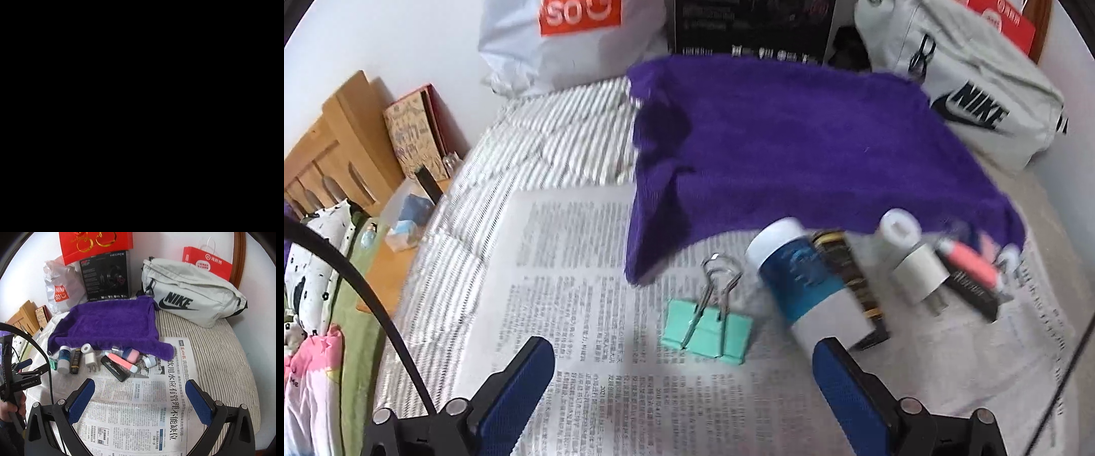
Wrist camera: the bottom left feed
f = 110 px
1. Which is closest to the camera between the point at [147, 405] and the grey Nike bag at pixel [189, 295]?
The point at [147, 405]
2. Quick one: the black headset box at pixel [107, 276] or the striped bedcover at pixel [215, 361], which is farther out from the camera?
The black headset box
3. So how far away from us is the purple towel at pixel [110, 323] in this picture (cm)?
33.6 cm
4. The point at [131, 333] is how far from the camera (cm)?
30.5 cm
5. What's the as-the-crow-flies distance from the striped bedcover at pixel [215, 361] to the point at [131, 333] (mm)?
257 mm
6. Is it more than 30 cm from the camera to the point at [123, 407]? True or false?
False
